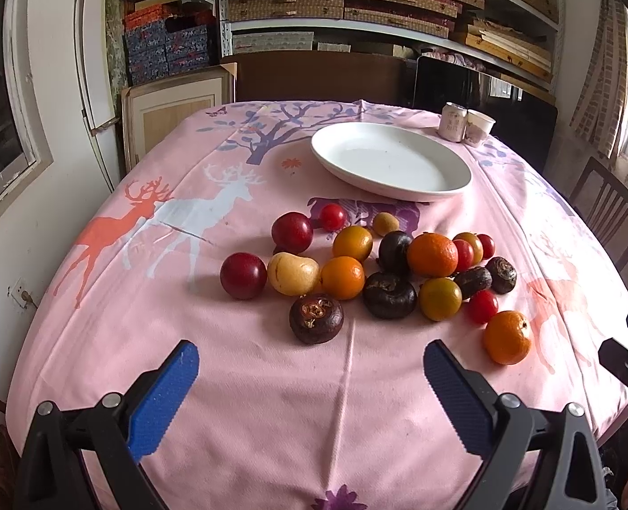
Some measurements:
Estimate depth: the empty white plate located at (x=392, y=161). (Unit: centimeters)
41.7cm
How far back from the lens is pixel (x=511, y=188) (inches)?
16.1in
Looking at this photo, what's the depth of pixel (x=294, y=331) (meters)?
0.195m
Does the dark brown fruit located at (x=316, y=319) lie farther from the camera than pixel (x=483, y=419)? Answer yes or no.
Yes
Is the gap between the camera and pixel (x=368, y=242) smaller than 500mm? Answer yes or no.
Yes
